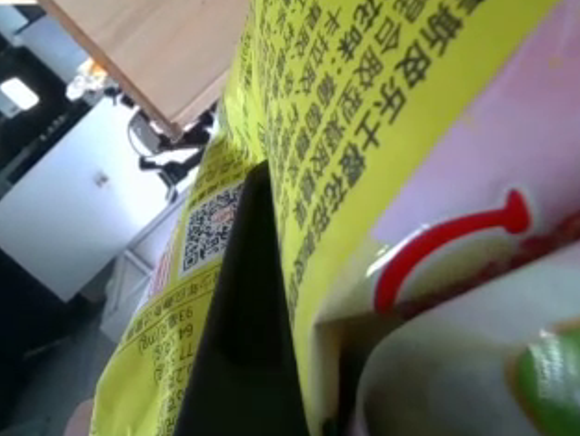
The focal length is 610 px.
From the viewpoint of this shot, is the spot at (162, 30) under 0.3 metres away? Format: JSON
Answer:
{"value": false}
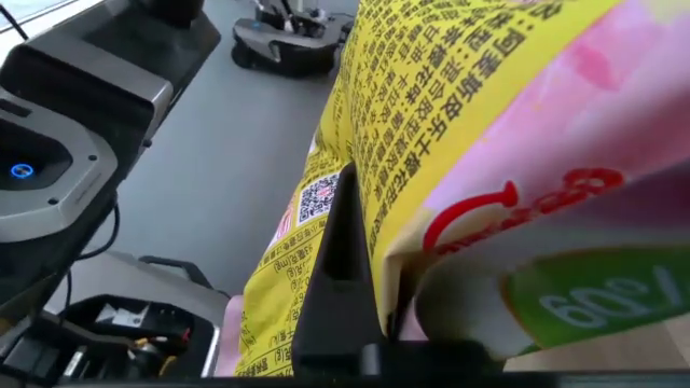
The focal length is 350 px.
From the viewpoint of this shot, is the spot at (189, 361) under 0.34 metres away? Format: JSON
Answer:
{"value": false}
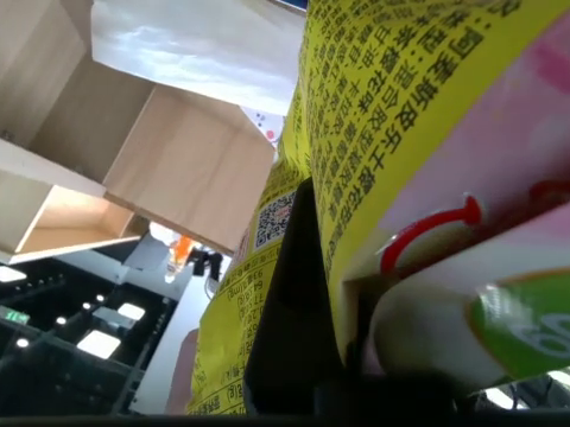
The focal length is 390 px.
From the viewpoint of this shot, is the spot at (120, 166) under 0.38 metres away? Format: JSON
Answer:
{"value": false}
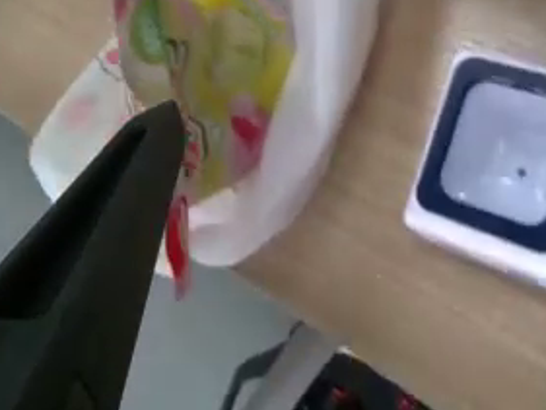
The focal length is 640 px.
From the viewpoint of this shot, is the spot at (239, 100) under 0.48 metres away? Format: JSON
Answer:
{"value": true}
